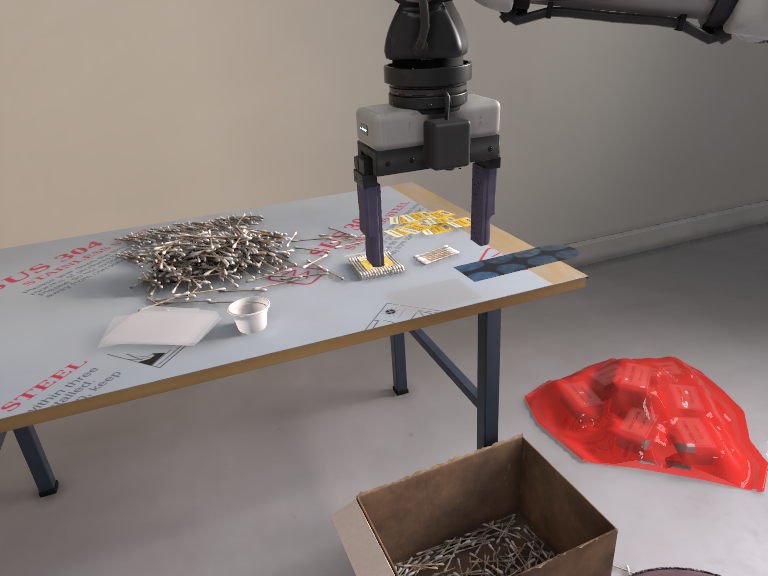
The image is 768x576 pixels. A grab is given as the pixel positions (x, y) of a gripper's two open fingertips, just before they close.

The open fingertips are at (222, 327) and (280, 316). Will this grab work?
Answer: Yes

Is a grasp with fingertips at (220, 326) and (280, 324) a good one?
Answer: Yes

